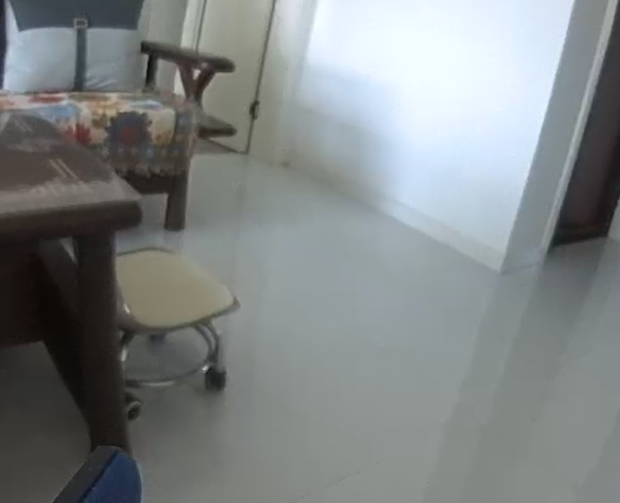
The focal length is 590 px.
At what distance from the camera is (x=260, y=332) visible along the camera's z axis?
1496mm

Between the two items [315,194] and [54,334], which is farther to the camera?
[315,194]

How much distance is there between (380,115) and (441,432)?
5.561 ft

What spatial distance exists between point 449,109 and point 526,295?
2.699ft

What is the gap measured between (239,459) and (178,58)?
147.9cm

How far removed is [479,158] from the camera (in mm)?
2227

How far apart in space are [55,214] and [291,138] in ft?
7.905

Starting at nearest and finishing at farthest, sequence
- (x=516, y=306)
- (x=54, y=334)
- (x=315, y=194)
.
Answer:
(x=54, y=334), (x=516, y=306), (x=315, y=194)

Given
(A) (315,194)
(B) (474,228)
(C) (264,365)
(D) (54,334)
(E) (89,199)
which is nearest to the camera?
(E) (89,199)

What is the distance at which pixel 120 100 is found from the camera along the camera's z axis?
187.8cm

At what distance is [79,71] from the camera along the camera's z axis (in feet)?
6.358

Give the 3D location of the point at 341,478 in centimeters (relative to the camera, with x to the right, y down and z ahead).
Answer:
(5.3, 42.5, 104.2)

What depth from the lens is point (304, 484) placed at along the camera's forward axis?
1013mm

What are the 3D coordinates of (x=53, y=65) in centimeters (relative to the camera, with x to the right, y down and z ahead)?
(-92.8, -66.5, 188.8)

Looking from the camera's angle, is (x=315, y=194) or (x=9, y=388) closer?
(x=9, y=388)

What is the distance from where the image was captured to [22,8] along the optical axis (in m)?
1.823

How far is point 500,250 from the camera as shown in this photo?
221.5cm

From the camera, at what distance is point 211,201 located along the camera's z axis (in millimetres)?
2396

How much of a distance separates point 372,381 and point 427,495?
0.382 m

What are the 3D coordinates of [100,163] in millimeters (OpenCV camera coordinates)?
(-359, -151, 950)

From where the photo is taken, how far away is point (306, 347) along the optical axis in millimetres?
1467

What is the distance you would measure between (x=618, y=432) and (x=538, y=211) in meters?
1.142

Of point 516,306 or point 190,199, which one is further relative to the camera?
point 190,199
